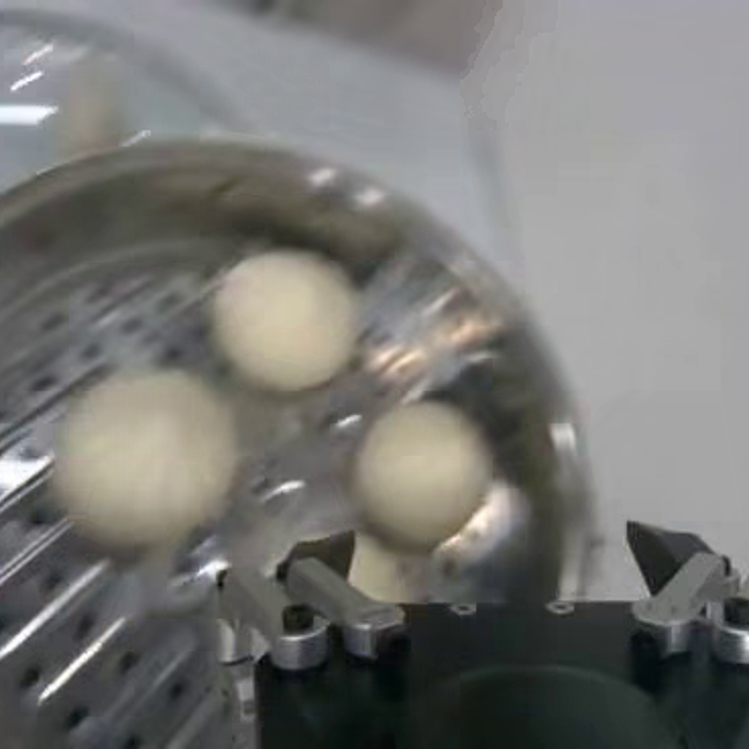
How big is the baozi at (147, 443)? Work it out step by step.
Real span ~ 7.1 cm
Edge pixels: (147, 371), (147, 544)
Span in the image = 544 - 371 = 173 px
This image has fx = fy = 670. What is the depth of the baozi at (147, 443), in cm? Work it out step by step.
Depth = focal length * real span / span in the image = 670 * 7.1 / 173 = 27.5 cm
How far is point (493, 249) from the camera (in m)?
0.72
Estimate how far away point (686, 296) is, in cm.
55.2
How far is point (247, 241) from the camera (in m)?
0.37
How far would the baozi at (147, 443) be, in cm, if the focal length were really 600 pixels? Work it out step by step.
Depth = focal length * real span / span in the image = 600 * 7.1 / 173 = 24.6 cm
